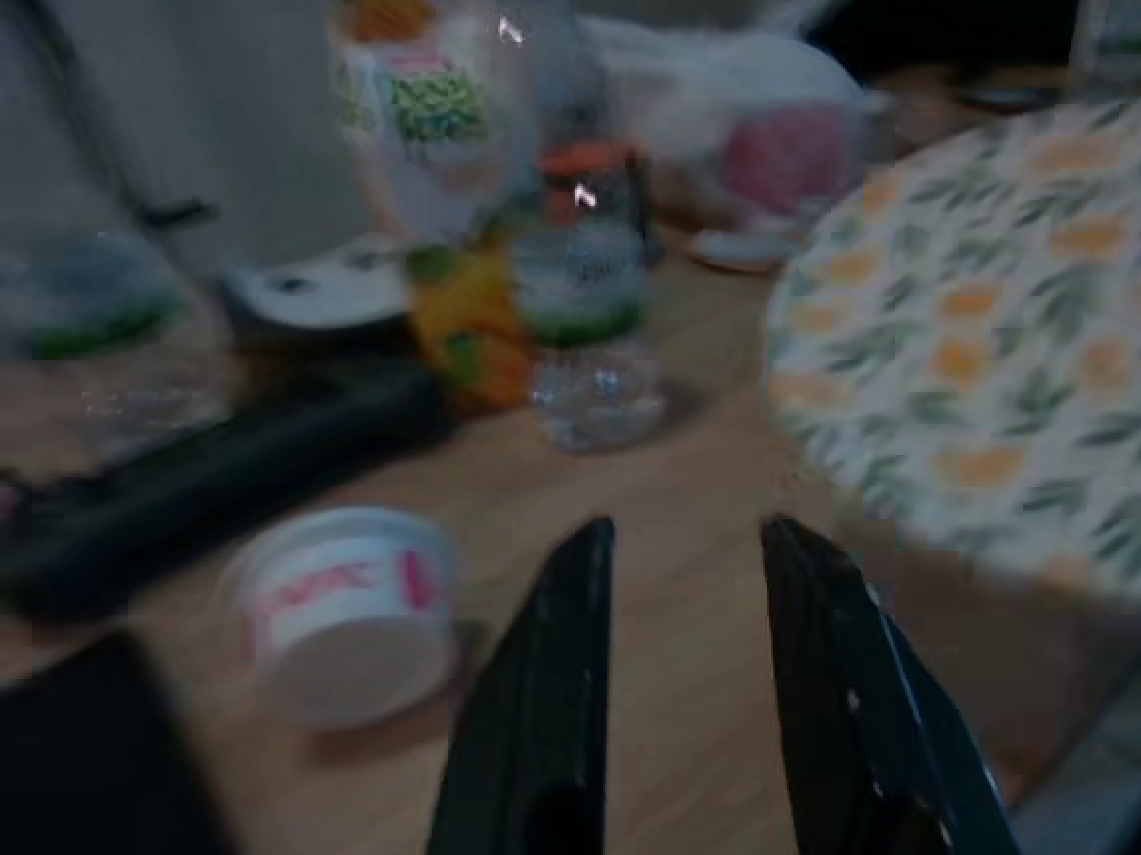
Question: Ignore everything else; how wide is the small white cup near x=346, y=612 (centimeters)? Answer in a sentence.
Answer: To grasp the small white cup near x=346, y=612, the gripper must open about 6.4 cm.

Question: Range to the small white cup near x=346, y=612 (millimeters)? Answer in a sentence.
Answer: From the viewpoint of this photo, the small white cup near x=346, y=612 is 221 mm away.

